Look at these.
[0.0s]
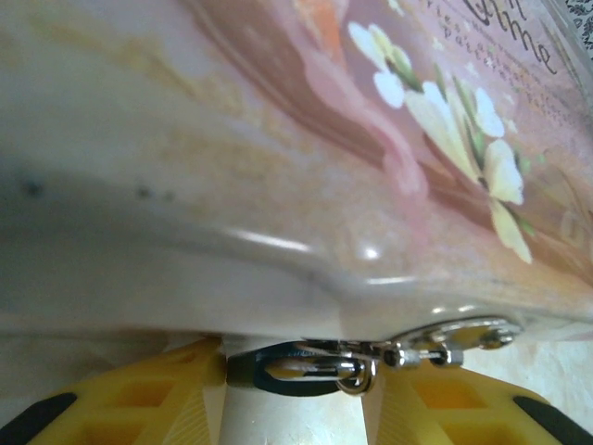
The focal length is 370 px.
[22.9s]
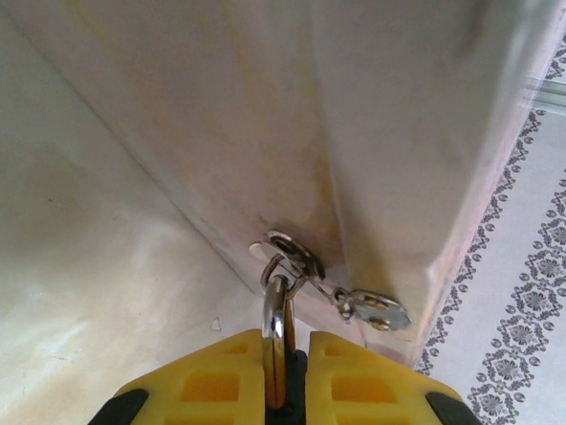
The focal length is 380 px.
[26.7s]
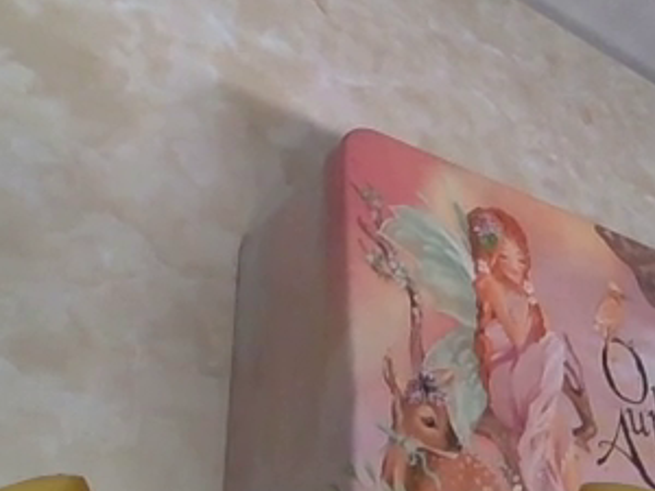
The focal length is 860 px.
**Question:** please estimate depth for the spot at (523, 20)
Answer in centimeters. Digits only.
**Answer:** 60.7

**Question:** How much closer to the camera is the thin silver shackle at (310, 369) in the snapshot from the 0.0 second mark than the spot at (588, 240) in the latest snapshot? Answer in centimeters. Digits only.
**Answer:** 28.9

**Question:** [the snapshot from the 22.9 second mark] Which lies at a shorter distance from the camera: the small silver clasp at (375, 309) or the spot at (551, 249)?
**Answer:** small silver clasp at (375, 309)

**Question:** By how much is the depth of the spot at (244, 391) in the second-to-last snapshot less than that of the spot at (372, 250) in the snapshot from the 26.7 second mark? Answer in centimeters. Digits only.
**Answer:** 22.9

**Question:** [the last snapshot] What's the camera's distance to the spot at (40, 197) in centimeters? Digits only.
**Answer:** 32.9

